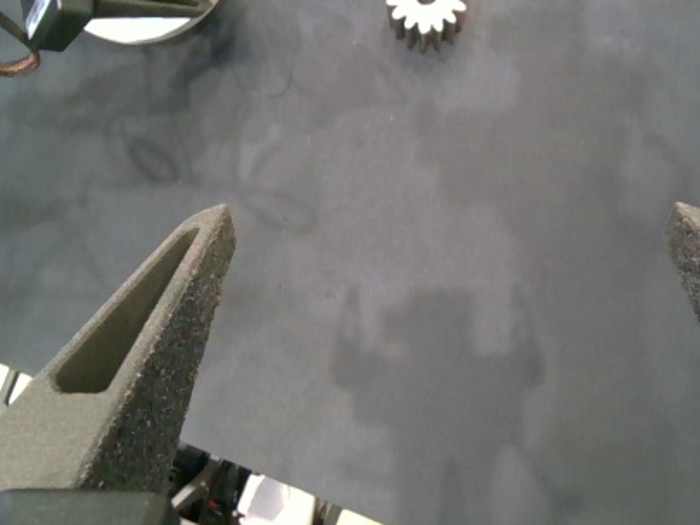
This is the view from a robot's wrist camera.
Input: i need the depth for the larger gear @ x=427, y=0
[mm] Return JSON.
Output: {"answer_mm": 349}
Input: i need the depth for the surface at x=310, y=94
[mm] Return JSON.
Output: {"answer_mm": 373}
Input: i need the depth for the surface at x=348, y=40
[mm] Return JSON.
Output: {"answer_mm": 371}
